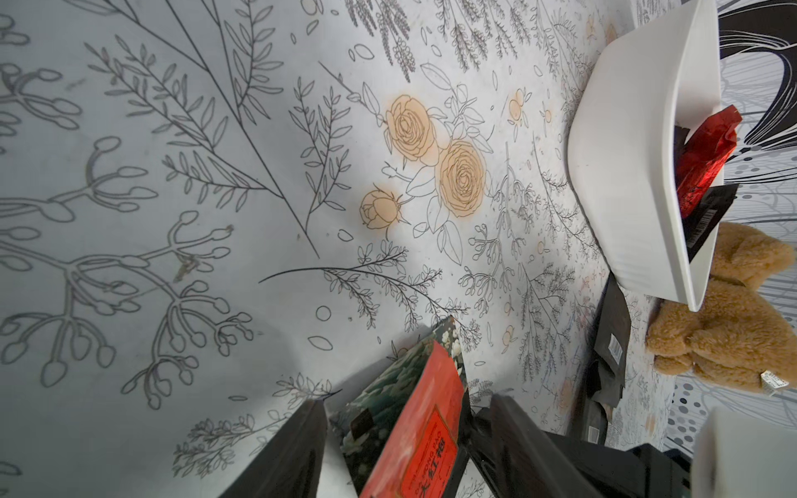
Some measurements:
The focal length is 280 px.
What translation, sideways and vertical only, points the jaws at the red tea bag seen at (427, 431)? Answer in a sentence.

To point right at the red tea bag seen at (427, 431), I need to shift 11mm to the right and 35mm down.

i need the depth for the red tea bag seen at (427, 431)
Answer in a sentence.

The estimated depth of the red tea bag seen at (427, 431) from the camera is 125mm.

